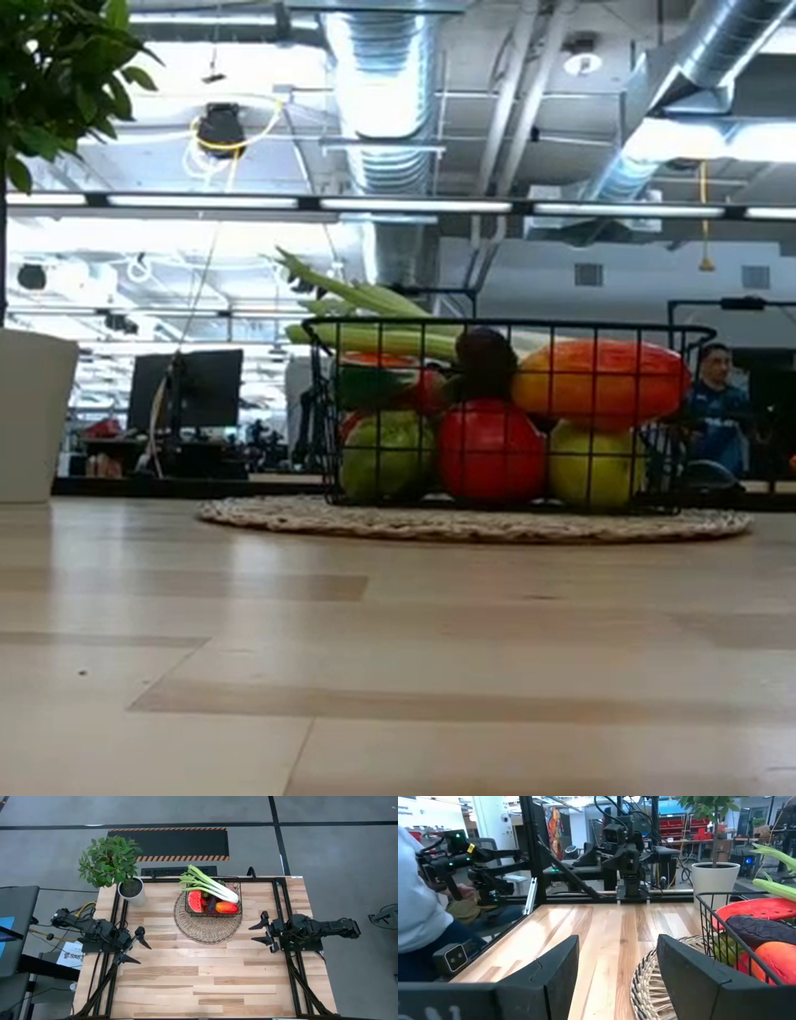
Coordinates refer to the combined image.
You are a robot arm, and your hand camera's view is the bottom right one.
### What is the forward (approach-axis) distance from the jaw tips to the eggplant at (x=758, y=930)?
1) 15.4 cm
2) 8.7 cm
1)

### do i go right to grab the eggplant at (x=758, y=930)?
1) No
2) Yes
2)

